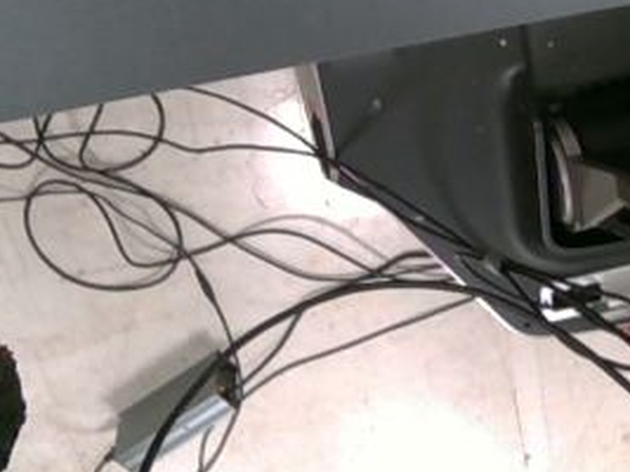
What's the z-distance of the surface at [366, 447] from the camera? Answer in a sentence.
The z-distance from the camera to the surface at [366, 447] is 1732 mm.
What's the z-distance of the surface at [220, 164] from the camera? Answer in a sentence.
The z-distance from the camera to the surface at [220, 164] is 1353 mm.
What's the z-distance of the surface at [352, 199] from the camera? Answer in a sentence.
The z-distance from the camera to the surface at [352, 199] is 1402 mm.
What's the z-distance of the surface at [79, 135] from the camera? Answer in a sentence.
The z-distance from the camera to the surface at [79, 135] is 1299 mm.
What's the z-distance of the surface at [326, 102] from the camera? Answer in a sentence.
The z-distance from the camera to the surface at [326, 102] is 974 mm.
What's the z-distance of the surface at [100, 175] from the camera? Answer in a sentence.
The z-distance from the camera to the surface at [100, 175] is 1346 mm.
